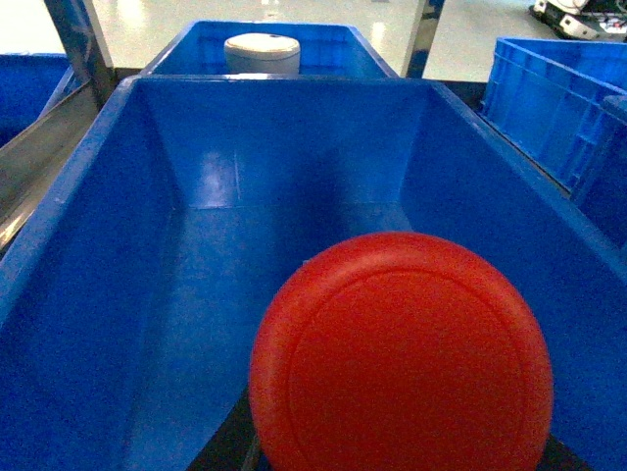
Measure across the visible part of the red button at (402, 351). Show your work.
Real size ≈ 4.8 cm
Edge pixels: (252, 351), (547, 351)
Apparent size = 547 − 252 = 295 px
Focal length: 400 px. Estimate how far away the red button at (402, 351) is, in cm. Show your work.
Distance = focal length × real size ÷ apparent size = 400 × 4.8 ÷ 295 = 6.5 cm
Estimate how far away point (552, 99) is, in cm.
66.7
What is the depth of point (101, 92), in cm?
78.9
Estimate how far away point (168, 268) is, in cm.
43.9
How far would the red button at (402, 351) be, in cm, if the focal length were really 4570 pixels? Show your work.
Distance = focal length × real size ÷ apparent size = 4570 × 4.8 ÷ 295 = 74.4 cm
